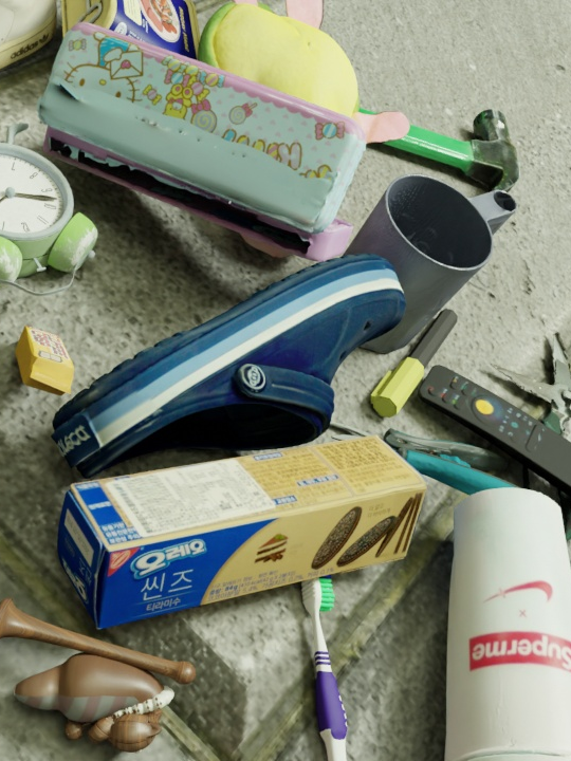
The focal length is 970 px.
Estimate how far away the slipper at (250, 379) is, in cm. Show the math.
Opposite edges: (69, 466), (404, 294)
Actual size parallel to the image plane: about 22.6 cm
Size in pixels = sqrt((404 - 69)^2 + (466 - 294)^2) = 377 px
Depth = focal length * actual size / size in pixels = 970 * 22.6 / 377 = 58.1 cm
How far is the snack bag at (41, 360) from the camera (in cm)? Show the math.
Opposite edges: (44, 330), (44, 391)
Actual size parallel to the image plane: about 3.4 cm
Size in pixels = 391 - 330 = 61 px
Depth = focal length * actual size / size in pixels = 970 * 3.4 / 61 = 54.1 cm
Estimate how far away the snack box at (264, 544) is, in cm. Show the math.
Opposite edges: (59, 562), (425, 488)
Actual size parallel to the image plane: about 21.0 cm
Size in pixels = sqrt((425 - 59)^2 + (562 - 488)^2) = 373 px
Depth = focal length * actual size / size in pixels = 970 * 21.0 / 373 = 54.6 cm
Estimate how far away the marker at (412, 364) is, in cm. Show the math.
Opposite edges: (453, 310), (376, 414)
Actual size parallel to the image plane: about 9.4 cm
Size in pixels = sqrt((453 - 376)^2 + (414 - 310)^2) = 129 px
Depth = focal length * actual size / size in pixels = 970 * 9.4 / 129 = 70.7 cm
